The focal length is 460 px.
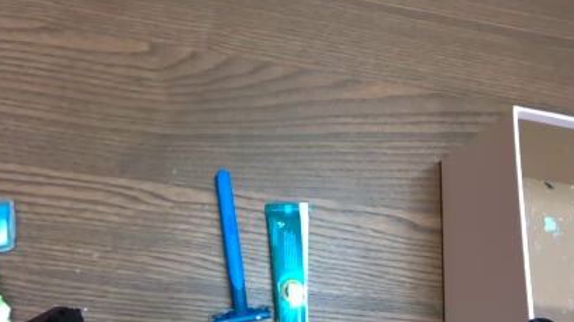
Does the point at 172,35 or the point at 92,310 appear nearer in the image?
the point at 92,310

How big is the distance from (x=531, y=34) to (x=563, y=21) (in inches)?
2.00

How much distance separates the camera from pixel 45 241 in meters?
0.316

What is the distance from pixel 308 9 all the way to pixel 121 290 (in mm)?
292

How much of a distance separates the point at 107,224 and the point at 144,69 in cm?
13.1

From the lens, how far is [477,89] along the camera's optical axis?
433 millimetres

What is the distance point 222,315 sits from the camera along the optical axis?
1.033 feet

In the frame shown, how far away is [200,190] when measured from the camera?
1.145 feet

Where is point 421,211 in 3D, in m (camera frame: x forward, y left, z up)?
(0.375, -0.111, -0.042)

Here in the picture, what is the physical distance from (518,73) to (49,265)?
17.49 inches

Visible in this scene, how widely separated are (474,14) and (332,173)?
0.799ft

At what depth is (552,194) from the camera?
0.401 meters

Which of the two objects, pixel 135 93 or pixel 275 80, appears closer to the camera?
pixel 135 93

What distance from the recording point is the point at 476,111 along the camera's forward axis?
0.422 meters

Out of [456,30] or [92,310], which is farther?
[456,30]

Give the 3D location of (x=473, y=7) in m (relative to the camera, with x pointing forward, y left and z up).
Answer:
(0.471, -0.194, 0.159)

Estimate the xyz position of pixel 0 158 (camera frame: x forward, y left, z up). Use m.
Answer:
(0.332, 0.206, 0.002)

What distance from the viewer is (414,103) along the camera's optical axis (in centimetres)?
41.4

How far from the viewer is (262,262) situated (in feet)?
1.105

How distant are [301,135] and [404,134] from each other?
93 millimetres

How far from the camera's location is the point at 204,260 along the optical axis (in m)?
0.330

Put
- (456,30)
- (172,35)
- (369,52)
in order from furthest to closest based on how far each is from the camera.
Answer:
1. (456,30)
2. (369,52)
3. (172,35)

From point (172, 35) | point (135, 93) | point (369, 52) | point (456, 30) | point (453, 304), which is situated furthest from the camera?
point (456, 30)
